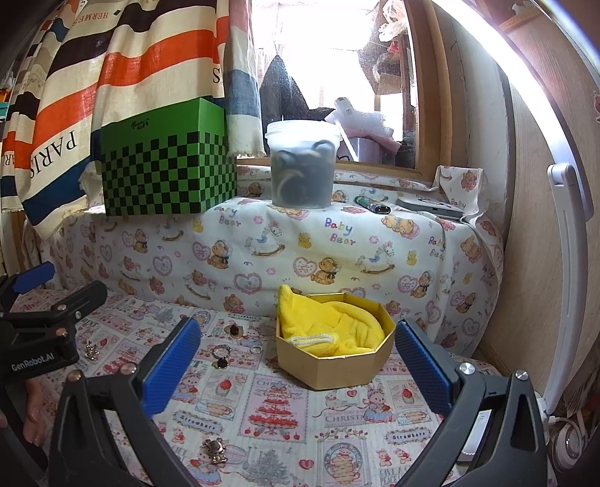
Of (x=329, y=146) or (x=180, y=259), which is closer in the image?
(x=329, y=146)

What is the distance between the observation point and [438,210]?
26.9 cm

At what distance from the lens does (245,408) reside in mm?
160

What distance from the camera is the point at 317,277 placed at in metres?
0.277

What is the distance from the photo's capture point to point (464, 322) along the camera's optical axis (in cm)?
28.3

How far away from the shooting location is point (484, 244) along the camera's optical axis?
227mm

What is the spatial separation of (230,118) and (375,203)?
0.704 feet

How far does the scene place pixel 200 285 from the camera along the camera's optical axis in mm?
294

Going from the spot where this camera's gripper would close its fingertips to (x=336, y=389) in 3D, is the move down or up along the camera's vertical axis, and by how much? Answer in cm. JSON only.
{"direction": "down", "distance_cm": 8.8}

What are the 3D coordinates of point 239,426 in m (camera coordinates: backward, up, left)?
(-0.142, -0.140, 0.048)

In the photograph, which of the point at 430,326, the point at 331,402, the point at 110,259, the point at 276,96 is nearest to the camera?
the point at 331,402

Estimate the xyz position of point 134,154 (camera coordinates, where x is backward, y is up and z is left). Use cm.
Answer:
(-21.0, 12.1, 20.1)

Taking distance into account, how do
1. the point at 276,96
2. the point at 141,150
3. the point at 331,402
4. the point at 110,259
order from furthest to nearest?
the point at 276,96 > the point at 110,259 > the point at 141,150 > the point at 331,402

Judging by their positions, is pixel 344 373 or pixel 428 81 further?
pixel 428 81

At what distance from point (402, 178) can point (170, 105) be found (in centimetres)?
37.3

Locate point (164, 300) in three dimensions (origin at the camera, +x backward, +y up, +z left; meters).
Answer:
(-0.310, -0.074, 0.210)

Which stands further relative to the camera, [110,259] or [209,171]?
[110,259]

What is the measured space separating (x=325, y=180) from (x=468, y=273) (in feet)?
0.769

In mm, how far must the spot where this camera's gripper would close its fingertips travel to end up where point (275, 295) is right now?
163

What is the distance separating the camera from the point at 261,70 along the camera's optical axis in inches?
21.49

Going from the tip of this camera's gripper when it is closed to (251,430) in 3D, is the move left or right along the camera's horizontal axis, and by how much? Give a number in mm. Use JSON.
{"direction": "left", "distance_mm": 38}

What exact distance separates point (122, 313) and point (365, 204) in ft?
1.246

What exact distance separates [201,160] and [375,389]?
0.954 ft

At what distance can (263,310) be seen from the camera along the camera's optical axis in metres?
0.297

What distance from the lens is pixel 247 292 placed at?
0.288 meters

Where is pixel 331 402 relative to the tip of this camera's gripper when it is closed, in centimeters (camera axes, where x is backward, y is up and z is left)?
(-3.8, -9.4, -2.7)

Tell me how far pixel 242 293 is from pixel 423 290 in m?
0.240
